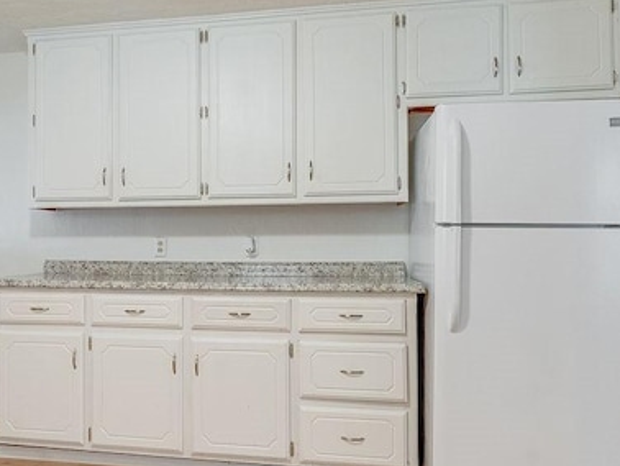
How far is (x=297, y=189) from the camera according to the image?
2.97 metres

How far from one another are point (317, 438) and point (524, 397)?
882 millimetres

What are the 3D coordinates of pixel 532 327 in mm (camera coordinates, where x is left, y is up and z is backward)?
(-844, -366, -2403)

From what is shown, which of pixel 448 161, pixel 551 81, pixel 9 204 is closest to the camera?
pixel 448 161

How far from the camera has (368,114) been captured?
9.64 feet

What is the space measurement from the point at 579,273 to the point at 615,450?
2.24 ft

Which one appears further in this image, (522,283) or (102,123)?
(102,123)

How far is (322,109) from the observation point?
2953 millimetres

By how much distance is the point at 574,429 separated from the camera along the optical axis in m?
2.40

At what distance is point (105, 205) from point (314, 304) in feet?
4.13

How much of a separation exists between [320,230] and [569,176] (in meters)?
1.28

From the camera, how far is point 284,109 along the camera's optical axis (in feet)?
9.74

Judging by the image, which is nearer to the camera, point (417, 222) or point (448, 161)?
point (448, 161)

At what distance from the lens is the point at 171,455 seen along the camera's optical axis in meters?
2.72

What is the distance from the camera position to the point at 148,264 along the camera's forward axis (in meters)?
3.26

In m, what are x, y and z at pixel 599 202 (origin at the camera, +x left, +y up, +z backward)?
(-1.08, 0.11, -2.39)

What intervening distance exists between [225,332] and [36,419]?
3.50 ft

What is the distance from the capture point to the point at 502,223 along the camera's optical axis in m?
2.41

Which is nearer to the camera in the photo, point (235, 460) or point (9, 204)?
point (235, 460)

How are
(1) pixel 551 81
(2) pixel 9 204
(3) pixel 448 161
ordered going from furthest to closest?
1. (2) pixel 9 204
2. (1) pixel 551 81
3. (3) pixel 448 161

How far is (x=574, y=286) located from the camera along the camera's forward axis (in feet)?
7.87

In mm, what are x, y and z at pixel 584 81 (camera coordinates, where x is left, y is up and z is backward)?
(-1247, 701, -2908)

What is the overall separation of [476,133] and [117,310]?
1795 millimetres
